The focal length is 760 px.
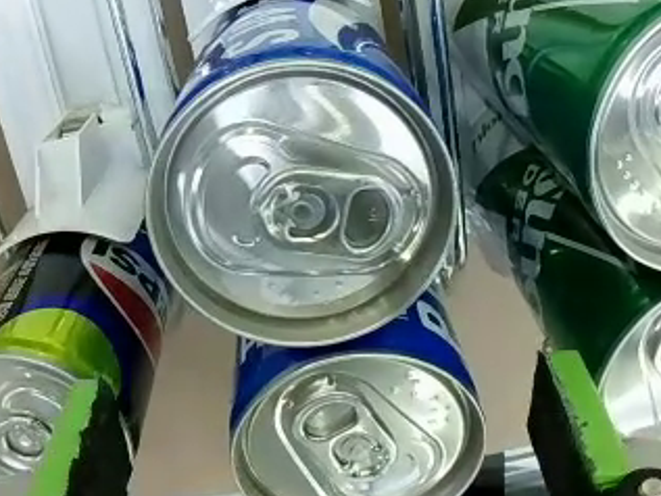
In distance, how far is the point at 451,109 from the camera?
252 millimetres

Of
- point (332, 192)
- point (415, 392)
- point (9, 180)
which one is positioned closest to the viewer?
point (332, 192)

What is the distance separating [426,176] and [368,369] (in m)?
0.039

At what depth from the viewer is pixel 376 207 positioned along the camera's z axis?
0.122 m

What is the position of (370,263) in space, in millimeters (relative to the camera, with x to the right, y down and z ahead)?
(7, 3, 126)

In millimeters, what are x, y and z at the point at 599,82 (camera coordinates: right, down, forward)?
(45, -26, 118)

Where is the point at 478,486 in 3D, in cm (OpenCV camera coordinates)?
(11.0, 17.7, 53.5)

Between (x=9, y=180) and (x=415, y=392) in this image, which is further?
(x=9, y=180)

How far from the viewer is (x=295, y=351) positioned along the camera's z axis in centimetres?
14.0

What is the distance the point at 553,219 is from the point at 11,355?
0.130m

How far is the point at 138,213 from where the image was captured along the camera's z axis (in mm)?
219

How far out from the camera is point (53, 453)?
11.6cm

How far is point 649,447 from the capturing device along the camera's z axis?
11.2 cm

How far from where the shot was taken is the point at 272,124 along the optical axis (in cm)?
11.6

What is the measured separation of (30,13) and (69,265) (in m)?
0.099

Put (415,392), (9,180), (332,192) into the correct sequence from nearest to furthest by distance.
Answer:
(332,192), (415,392), (9,180)

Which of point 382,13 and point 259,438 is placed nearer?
point 259,438

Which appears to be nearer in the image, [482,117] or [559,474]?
[559,474]

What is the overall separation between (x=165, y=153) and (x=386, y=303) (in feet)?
0.148

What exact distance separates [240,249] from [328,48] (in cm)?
3.6

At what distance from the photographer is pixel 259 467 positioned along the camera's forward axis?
14.9cm

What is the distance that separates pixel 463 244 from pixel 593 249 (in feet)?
0.422

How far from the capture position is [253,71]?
0.373ft
